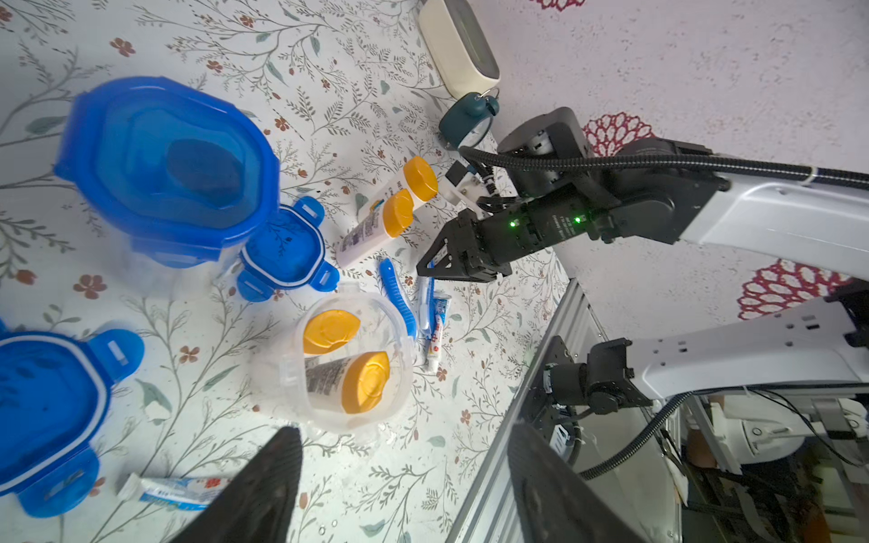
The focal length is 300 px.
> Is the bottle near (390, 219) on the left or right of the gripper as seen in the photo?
Left.
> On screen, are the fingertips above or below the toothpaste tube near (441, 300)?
Below.
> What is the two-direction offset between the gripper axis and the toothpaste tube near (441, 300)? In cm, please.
Right: 3.8 cm, down: 13.5 cm.
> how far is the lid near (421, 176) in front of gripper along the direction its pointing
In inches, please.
Roughly 9.8 in.
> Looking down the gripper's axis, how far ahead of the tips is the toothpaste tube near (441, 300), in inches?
Roughly 11.4 in.
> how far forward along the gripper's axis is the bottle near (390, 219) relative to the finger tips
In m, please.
Roughly 0.200 m.
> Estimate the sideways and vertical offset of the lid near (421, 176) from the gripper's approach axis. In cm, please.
Right: 0.7 cm, up: 2.8 cm.
